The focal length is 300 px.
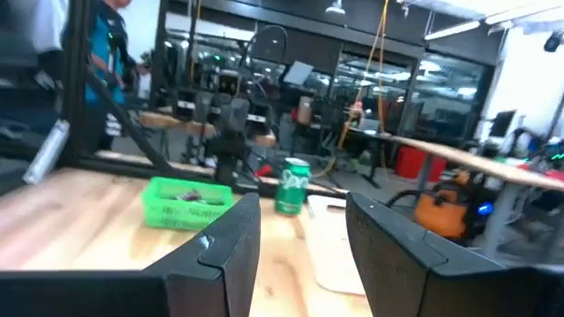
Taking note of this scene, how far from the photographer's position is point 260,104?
0.59m

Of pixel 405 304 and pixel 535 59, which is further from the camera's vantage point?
pixel 535 59

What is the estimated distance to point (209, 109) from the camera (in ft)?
1.90

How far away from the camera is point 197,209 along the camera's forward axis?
20.34 inches

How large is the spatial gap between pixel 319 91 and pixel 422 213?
7.647ft

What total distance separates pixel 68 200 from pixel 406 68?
16.407ft

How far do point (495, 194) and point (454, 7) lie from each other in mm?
3142

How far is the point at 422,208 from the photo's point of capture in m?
2.94

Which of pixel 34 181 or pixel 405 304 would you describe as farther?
pixel 34 181

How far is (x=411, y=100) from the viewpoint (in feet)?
15.85

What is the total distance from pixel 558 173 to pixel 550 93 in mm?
1856

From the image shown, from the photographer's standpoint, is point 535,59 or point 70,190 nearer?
point 70,190

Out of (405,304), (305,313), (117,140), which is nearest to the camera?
(405,304)

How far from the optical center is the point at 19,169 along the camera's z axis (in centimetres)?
63.6

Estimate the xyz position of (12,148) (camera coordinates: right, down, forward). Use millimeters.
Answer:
(-622, -24, 695)

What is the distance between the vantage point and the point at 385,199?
3835mm

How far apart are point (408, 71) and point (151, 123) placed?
13.838 feet

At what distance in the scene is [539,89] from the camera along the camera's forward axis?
418.7cm

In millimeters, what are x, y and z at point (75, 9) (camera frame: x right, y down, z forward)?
(-429, -309, 623)

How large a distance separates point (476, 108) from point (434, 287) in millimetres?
5913

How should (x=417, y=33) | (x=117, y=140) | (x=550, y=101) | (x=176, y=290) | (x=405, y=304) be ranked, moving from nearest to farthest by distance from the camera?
(x=176, y=290) < (x=405, y=304) < (x=117, y=140) < (x=550, y=101) < (x=417, y=33)

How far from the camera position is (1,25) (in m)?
2.46

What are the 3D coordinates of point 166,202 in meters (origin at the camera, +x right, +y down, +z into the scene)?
(-0.190, 0.072, 0.502)
